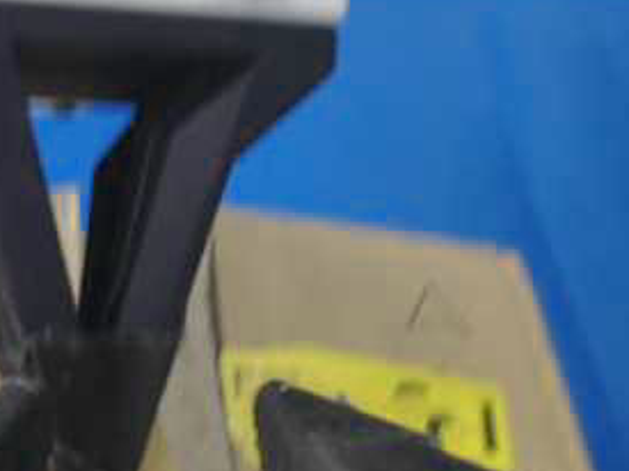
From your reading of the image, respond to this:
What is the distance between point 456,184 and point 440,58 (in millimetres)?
78

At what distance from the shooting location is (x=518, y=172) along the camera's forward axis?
0.555 m

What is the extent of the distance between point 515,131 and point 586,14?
3.74 inches

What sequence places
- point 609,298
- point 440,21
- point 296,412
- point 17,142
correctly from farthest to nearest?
1. point 440,21
2. point 609,298
3. point 17,142
4. point 296,412

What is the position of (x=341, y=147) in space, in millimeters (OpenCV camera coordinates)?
(10, -32, 552)

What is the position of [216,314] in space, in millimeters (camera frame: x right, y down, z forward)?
(-21, 17, 316)

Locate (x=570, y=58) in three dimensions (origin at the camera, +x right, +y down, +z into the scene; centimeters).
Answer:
(10.2, -7.0, 61.7)

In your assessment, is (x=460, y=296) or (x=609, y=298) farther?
(x=609, y=298)

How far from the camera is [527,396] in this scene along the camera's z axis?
322mm

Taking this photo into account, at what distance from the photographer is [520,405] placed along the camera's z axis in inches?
12.58

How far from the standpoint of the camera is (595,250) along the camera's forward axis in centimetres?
52.8

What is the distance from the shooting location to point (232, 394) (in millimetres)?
298

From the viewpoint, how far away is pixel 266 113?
22.9 centimetres

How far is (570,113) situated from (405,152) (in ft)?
0.244

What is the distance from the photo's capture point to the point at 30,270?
0.713 ft

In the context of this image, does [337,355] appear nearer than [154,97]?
No

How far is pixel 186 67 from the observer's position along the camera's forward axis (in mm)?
228

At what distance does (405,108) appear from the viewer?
1.887 ft

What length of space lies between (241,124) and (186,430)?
82 millimetres

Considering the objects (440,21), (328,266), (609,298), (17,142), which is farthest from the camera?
(440,21)

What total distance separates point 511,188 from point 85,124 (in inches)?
6.14

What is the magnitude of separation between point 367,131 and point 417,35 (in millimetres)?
71

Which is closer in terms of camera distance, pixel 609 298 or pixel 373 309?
pixel 373 309
